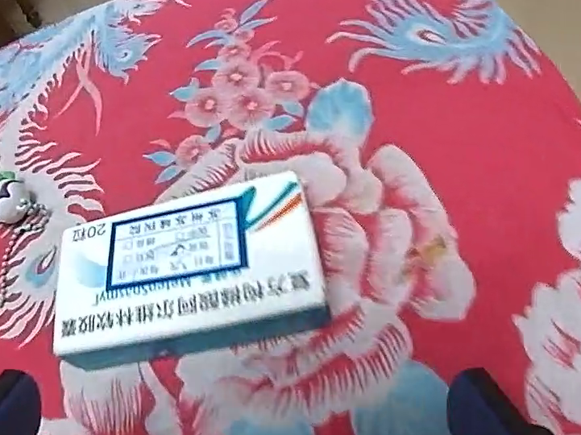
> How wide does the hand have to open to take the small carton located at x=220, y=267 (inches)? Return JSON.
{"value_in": 2.0}
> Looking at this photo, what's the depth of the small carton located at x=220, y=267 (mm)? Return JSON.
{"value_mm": 150}
